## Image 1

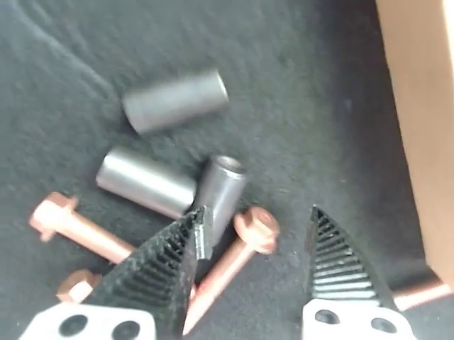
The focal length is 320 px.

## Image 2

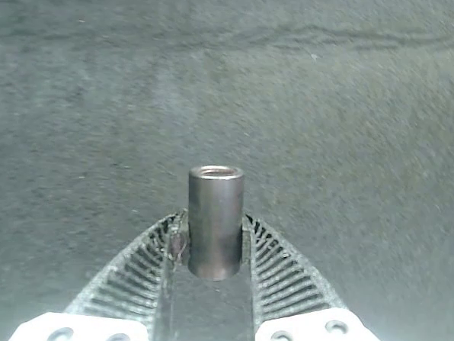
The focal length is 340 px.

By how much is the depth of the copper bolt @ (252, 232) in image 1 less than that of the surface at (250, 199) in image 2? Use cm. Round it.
4 cm

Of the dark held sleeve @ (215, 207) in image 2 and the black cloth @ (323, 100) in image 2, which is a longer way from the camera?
the black cloth

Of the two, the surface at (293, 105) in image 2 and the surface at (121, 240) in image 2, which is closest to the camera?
the surface at (121, 240) in image 2

